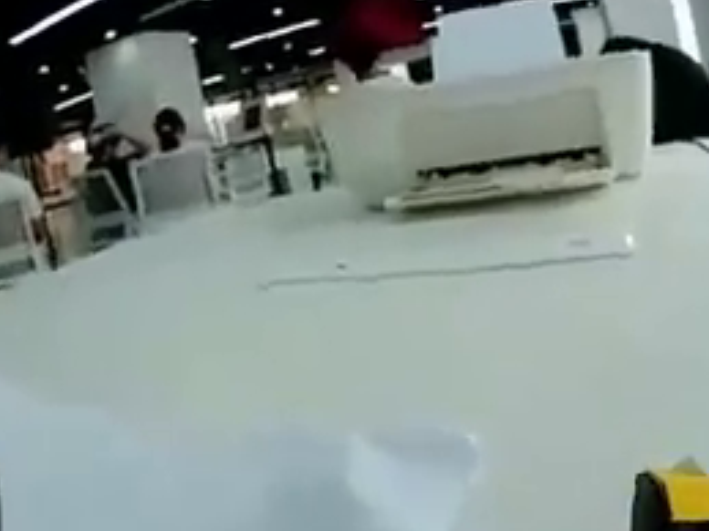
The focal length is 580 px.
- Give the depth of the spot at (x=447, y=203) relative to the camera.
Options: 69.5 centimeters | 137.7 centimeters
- 69.5 centimeters
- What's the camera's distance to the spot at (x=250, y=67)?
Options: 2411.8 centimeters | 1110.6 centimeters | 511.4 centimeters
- 511.4 centimeters
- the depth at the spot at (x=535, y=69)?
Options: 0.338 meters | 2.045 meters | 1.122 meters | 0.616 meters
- 0.616 meters
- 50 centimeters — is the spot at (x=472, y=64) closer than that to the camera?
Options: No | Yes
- No
